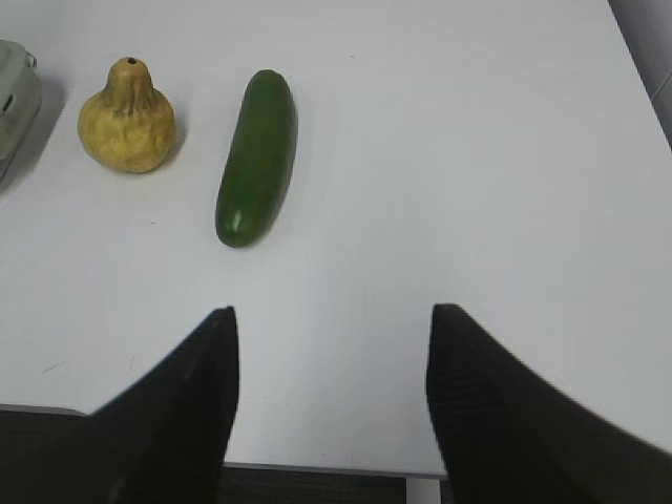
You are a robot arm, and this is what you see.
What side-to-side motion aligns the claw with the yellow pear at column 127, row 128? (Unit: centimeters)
left: 14.9 centimeters
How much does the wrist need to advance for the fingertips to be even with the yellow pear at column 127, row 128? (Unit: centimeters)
29.2 centimeters
